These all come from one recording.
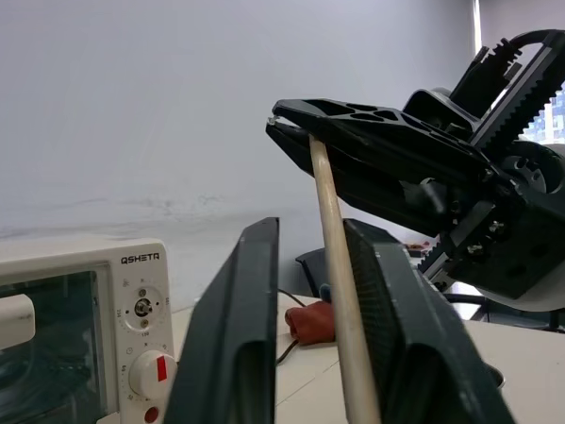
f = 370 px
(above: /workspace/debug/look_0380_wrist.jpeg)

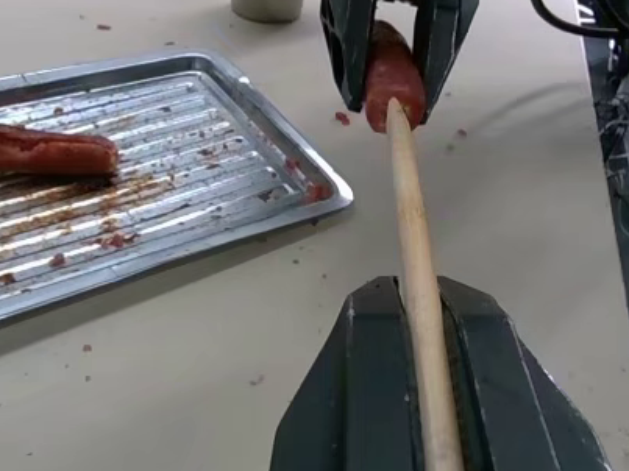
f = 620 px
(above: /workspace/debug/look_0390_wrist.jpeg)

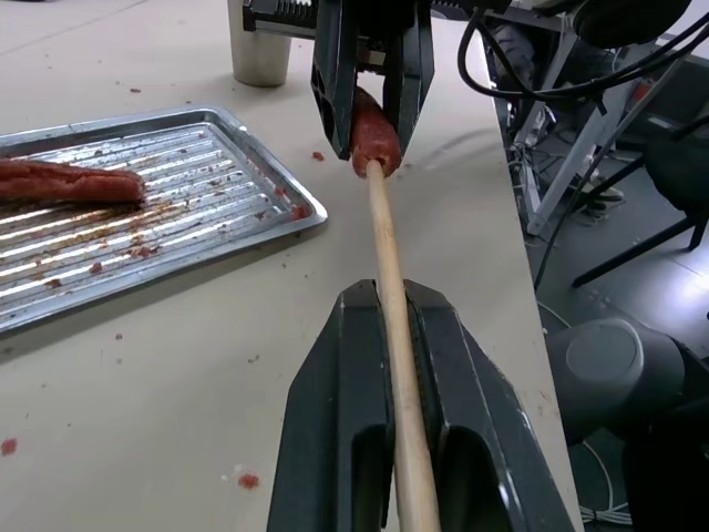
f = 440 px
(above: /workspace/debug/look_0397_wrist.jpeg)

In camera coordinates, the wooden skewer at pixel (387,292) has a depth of 8.6 centimetres.
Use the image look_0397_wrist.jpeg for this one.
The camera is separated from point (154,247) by 21.1 centimetres.
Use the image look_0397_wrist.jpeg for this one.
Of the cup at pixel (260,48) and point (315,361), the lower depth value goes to point (315,361).
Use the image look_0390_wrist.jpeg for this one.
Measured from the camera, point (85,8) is 40.3 centimetres away.
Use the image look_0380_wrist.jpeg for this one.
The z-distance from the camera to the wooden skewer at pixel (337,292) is 7.7 centimetres.
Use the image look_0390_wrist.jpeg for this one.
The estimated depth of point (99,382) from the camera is 19.0 centimetres.
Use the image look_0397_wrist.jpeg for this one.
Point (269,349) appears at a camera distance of 18.1 centimetres.
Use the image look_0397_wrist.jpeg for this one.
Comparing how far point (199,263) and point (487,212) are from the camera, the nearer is point (199,263).
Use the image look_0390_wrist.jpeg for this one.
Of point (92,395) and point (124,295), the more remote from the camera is point (124,295).
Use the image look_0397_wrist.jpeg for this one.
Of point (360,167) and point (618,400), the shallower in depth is point (360,167).
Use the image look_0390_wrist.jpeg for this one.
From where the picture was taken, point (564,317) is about 23.4 centimetres away.
